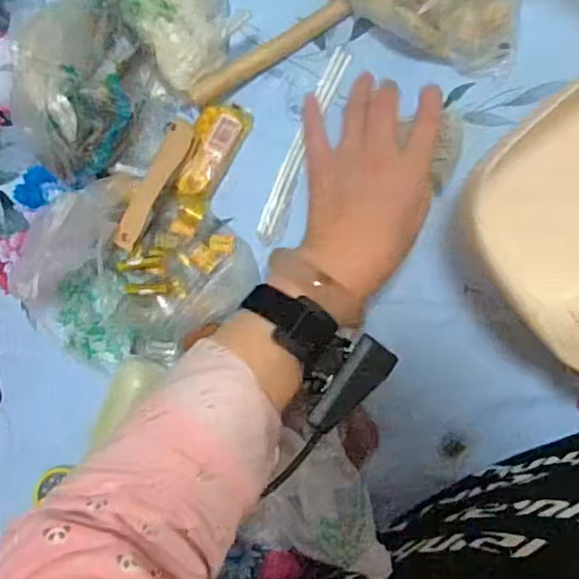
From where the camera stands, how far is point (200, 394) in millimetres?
351

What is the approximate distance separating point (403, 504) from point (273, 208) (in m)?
0.265

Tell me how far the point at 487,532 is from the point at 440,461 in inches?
3.53

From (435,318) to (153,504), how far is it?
0.282 meters

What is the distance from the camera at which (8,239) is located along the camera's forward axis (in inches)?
22.08

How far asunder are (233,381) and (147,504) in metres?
0.081

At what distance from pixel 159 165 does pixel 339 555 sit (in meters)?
0.341

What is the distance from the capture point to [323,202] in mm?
427

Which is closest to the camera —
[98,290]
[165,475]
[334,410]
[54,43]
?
[165,475]

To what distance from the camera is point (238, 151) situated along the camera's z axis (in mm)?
530

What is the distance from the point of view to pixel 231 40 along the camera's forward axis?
0.535 m

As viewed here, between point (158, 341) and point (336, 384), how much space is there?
0.639 feet

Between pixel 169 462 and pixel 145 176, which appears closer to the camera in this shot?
pixel 169 462

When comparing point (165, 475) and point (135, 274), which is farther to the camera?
point (135, 274)

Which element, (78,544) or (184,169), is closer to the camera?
(78,544)

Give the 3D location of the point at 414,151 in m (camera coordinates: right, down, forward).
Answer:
(0.086, -0.095, 0.423)

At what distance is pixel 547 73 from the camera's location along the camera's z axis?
0.494 metres

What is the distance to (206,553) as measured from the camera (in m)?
0.348

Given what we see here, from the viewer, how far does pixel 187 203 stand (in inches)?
20.97

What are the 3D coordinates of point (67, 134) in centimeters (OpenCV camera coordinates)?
(-17.4, -12.1, 48.1)

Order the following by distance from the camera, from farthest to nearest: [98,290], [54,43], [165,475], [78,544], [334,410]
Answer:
[98,290] → [54,43] → [334,410] → [165,475] → [78,544]

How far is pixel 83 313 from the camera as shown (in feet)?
1.706

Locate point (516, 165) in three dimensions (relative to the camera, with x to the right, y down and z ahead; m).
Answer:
(0.169, -0.092, 0.457)
